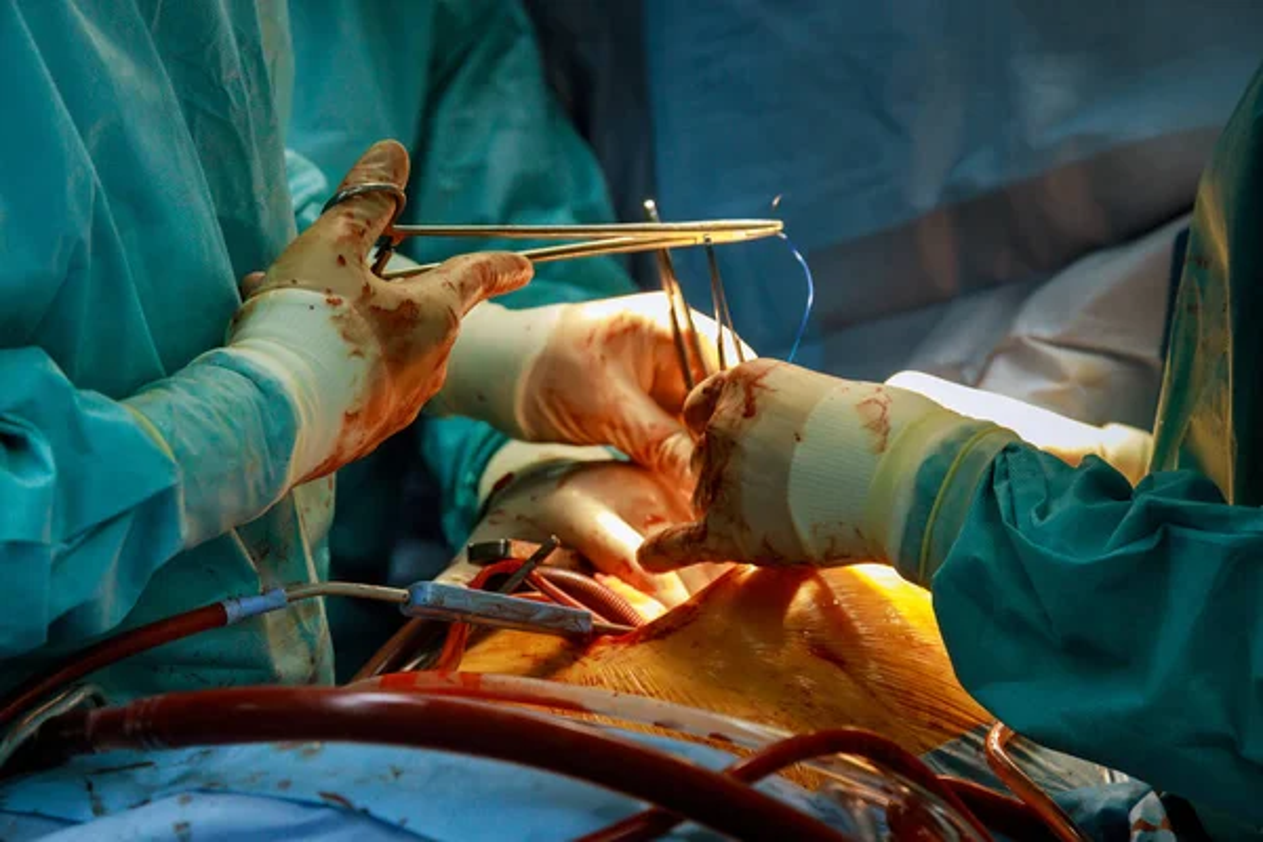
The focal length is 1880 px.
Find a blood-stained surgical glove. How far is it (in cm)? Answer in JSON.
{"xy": [811, 470], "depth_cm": 91.1}
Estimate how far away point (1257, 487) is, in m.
0.81
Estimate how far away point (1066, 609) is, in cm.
76.3
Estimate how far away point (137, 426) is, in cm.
74.7
